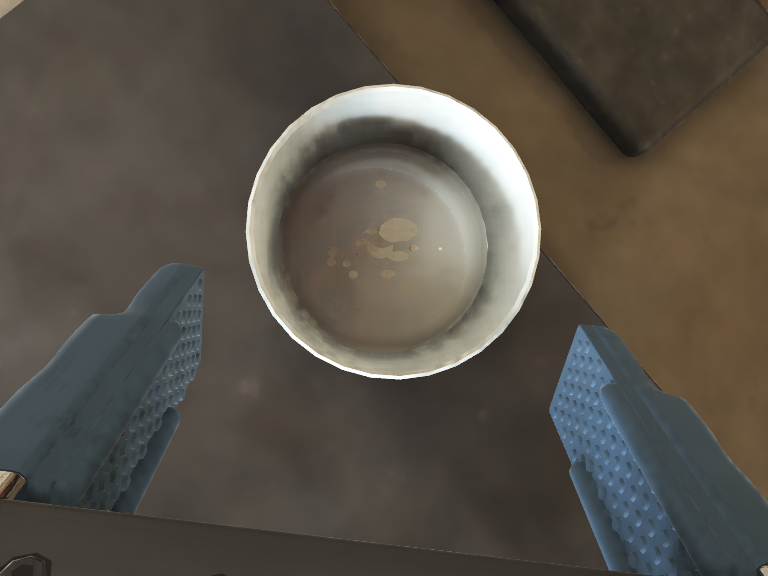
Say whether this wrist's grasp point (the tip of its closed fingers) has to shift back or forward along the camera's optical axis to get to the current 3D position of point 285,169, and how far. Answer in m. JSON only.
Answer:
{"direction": "forward", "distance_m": 0.030}

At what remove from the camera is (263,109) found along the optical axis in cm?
26.3

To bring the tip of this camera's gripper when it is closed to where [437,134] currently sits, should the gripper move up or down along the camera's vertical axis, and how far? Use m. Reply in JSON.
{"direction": "up", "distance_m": 0.065}

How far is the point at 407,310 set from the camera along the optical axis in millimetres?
212

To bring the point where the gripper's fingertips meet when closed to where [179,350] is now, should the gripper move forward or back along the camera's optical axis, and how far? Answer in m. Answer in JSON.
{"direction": "back", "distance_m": 0.025}

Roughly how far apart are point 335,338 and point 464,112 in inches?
3.53

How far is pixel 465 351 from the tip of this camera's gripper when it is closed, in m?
0.03

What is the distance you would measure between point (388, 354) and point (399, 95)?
8.8 centimetres

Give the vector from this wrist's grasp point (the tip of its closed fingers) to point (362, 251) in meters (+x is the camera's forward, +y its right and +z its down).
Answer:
(0.059, -0.009, -0.028)

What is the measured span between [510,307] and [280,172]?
0.08 metres

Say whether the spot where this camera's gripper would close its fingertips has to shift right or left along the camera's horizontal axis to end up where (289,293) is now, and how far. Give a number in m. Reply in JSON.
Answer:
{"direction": "left", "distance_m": 0.035}

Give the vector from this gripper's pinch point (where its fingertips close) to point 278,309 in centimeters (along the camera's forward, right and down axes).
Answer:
(1.0, -3.0, -0.8)

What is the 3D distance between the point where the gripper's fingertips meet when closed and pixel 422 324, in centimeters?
6.1

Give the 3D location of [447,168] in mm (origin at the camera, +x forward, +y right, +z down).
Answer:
(215, 23, -44)

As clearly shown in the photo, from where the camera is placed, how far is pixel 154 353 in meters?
0.11

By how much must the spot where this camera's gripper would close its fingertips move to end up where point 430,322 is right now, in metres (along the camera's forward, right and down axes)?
(0.060, 0.016, -0.002)

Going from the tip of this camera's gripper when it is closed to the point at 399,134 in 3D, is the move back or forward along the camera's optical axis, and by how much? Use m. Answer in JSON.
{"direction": "forward", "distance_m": 0.050}

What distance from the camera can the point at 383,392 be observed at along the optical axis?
26.3 cm

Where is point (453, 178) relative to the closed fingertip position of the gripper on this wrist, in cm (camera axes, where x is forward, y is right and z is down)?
(6.2, 2.5, -5.5)

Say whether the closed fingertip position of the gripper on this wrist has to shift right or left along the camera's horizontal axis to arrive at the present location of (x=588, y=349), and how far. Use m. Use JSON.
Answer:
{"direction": "right", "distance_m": 0.049}
